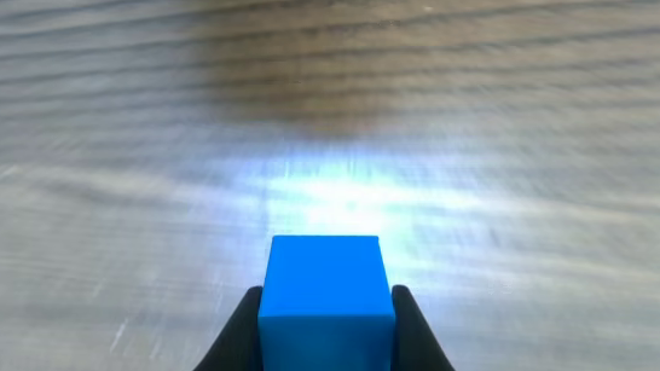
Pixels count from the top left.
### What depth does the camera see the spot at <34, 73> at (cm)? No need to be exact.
It's 15 cm away.

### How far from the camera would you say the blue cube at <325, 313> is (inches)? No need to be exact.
Roughly 3 in.

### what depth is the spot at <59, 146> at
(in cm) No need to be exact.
16 cm from the camera.

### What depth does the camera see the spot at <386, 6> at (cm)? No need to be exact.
I'd say 14 cm.

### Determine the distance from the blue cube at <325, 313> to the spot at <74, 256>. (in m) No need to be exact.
Approximately 0.15 m.

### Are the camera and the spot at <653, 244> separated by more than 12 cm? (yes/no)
Yes.

